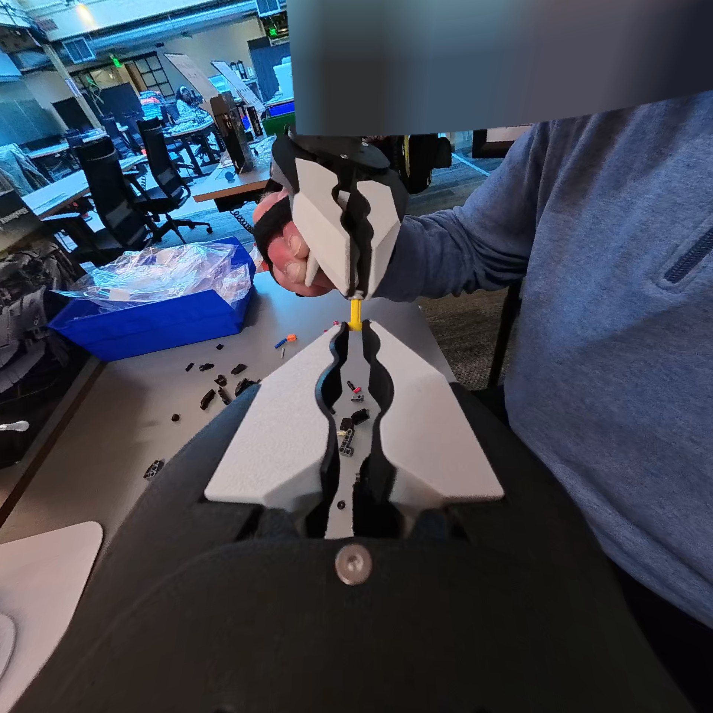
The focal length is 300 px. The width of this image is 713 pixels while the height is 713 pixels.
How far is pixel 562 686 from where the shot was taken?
38 millimetres

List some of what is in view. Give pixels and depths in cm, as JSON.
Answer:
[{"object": "long grey worktable", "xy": [127, 390], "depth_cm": 49.3}, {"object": "blue rectangular plastic bin", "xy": [154, 327], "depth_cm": 51.1}]

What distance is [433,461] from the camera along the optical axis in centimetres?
7.0

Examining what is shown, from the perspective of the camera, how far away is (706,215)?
0.19 metres

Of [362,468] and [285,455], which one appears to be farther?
[362,468]

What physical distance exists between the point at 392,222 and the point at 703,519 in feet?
0.93

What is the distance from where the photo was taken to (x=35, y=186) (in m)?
3.77

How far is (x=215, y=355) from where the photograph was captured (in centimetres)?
51.7

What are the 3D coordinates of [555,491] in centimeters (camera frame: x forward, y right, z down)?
(6.4, 4.2, 2.9)

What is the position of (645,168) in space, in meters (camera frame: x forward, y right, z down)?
(0.227, 0.220, -0.143)

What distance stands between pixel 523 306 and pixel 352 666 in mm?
372

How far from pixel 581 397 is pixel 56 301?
31.51 inches

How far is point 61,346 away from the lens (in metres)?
0.53

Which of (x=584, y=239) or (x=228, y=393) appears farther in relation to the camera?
(x=228, y=393)

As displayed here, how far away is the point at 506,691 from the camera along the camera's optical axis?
38 mm

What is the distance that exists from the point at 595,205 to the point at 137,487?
22.19 inches

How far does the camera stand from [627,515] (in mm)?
251

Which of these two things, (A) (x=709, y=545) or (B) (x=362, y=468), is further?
(B) (x=362, y=468)
